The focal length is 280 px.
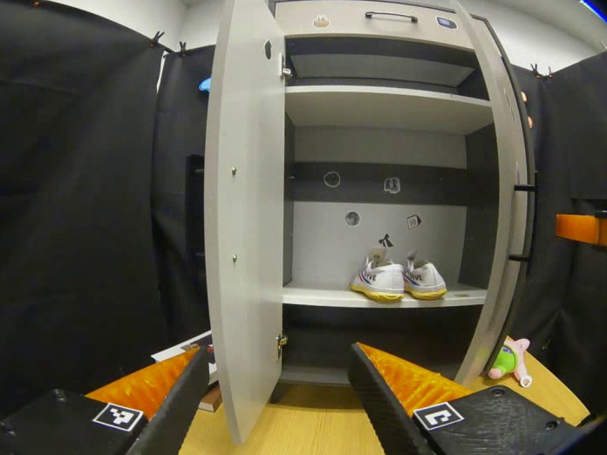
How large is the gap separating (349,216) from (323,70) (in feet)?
1.37

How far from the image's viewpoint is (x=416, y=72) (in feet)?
1.77

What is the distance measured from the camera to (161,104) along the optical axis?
867 mm

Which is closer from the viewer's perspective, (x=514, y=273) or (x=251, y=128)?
(x=251, y=128)

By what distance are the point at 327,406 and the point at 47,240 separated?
2.852 feet

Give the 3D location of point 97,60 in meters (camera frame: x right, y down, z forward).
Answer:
(-0.635, -0.606, 0.539)

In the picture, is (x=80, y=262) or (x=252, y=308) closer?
(x=252, y=308)

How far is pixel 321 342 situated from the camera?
0.63 metres

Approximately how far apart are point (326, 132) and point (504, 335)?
2.229 ft

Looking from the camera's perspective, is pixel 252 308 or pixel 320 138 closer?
pixel 252 308

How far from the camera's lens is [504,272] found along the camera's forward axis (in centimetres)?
40.1

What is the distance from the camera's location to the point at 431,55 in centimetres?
44.0

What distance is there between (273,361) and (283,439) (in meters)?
0.21

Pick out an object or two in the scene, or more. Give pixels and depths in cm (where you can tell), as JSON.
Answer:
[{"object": "handle", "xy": [391, 16]}, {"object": "grey shoe cabinet", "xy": [380, 109], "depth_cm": 49.5}]

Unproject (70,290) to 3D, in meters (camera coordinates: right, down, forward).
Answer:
(-0.681, 0.212, 0.588)

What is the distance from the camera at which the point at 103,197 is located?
69.6cm

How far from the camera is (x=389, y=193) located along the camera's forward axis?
2.195 ft

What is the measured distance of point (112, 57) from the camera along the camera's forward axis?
1.942 feet
